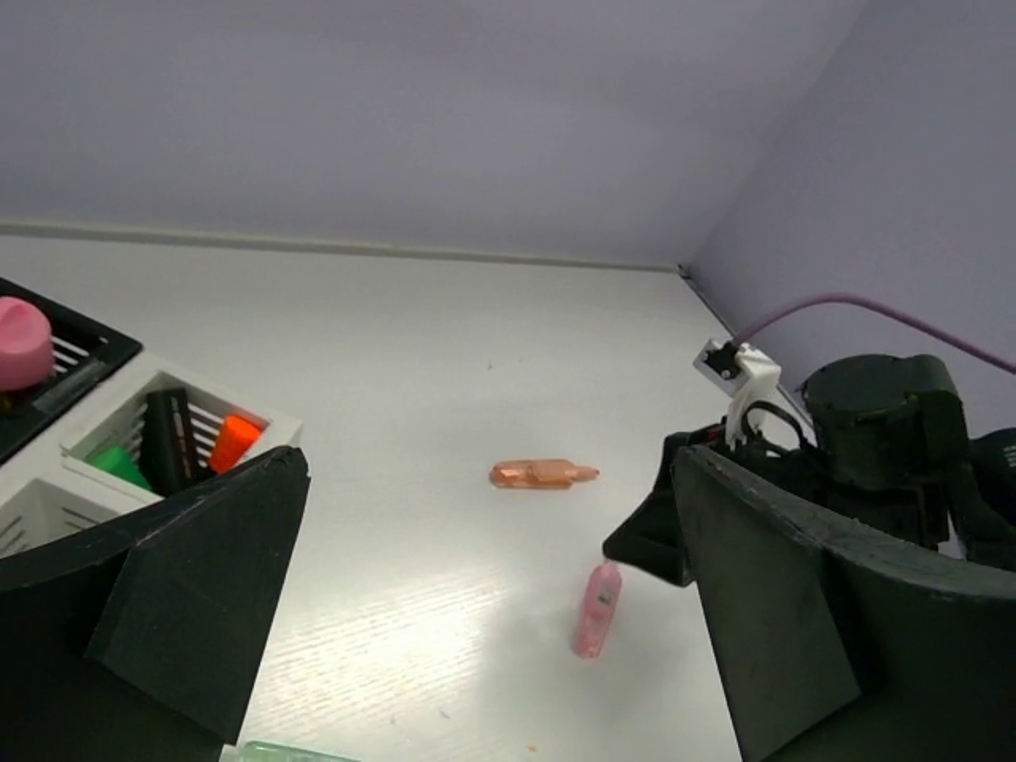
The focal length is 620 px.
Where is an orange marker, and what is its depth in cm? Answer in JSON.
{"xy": [238, 435], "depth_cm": 35.9}
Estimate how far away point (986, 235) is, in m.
0.720
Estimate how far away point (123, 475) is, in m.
0.338
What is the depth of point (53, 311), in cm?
35.9
